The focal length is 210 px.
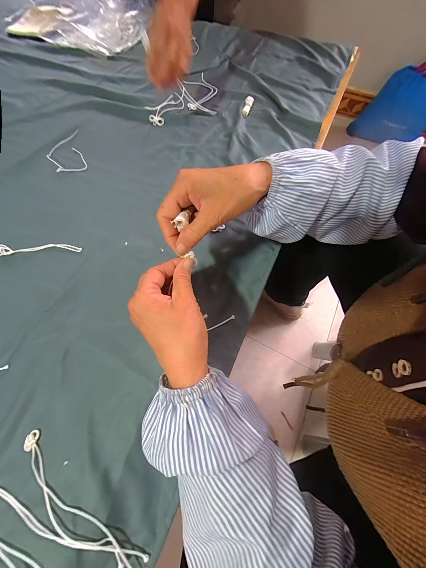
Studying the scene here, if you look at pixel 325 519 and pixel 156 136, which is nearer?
pixel 325 519

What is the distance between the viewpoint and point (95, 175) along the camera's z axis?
43.9cm

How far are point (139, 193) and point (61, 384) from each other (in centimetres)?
34.3

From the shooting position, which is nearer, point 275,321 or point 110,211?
point 110,211

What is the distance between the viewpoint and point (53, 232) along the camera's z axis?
0.379 meters

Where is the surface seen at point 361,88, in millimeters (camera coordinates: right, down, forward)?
(853, -1127, 1215)

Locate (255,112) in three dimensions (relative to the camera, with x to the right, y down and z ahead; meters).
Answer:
(0.104, -0.420, 0.516)

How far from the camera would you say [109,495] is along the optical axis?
0.778 ft

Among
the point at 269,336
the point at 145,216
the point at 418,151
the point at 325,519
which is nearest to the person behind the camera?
the point at 325,519

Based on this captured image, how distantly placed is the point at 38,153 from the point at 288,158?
1.732ft

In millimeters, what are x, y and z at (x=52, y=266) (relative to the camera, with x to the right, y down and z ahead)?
(-267, -30, 354)

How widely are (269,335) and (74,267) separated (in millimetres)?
652

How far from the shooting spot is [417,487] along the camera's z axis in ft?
0.449

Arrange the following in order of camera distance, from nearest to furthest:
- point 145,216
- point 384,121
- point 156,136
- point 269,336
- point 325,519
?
point 325,519, point 145,216, point 156,136, point 269,336, point 384,121

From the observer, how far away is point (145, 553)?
0.226m

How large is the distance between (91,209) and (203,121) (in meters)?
0.347

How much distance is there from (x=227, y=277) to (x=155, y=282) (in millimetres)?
142

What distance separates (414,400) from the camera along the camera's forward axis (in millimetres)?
172

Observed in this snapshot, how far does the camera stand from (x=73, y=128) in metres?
0.488

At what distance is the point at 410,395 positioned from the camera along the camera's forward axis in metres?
0.176

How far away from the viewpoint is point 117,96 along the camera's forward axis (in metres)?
0.539

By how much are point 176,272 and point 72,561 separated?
11.93 inches

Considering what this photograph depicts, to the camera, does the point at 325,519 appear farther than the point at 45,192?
No
